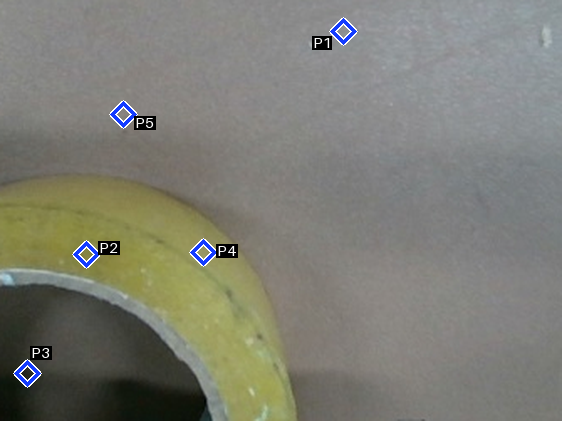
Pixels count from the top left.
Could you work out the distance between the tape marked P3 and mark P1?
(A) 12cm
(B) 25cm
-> (A) 12cm
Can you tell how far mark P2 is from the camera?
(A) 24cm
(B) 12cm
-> (B) 12cm
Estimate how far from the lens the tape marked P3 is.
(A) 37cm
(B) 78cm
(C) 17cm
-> (C) 17cm
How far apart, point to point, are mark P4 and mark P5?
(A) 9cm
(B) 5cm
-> (B) 5cm
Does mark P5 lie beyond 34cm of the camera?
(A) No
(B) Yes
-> (A) No
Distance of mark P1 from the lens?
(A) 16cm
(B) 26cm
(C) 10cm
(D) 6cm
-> (A) 16cm
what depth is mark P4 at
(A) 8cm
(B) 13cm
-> (B) 13cm
